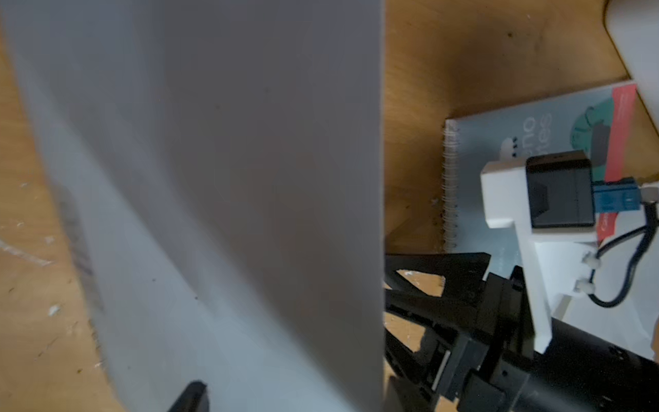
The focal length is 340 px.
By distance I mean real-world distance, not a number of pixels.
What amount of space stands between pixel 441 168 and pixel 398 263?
0.086m

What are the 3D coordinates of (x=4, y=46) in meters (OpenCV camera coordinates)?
(-0.157, -0.073, 0.148)

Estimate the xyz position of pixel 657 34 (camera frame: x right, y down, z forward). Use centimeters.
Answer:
(26.2, -13.1, 31.0)

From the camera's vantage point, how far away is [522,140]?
0.328 m

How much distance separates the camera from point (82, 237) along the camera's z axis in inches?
6.83

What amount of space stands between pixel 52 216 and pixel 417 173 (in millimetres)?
251

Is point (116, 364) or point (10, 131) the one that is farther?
point (116, 364)

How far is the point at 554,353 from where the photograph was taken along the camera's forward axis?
0.198 metres

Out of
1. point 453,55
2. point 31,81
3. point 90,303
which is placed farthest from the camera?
point 453,55

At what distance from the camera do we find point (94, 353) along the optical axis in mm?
205

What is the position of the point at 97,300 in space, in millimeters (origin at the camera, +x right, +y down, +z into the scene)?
(-134, 52, 186)

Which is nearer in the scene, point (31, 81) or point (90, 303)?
point (31, 81)

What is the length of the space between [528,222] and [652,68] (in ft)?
0.917

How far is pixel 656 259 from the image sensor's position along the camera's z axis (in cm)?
49.0

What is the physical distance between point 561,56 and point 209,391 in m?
0.369

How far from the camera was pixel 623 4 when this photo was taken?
315mm

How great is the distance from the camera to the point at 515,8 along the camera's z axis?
28.9 cm

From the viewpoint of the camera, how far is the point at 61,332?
0.635 ft

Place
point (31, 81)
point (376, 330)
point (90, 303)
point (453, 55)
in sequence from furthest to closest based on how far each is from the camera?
point (453, 55) → point (90, 303) → point (31, 81) → point (376, 330)

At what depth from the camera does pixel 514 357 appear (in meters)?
0.186

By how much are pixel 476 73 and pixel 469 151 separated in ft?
0.189

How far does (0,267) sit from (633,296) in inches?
24.54

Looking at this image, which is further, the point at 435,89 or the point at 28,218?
the point at 435,89
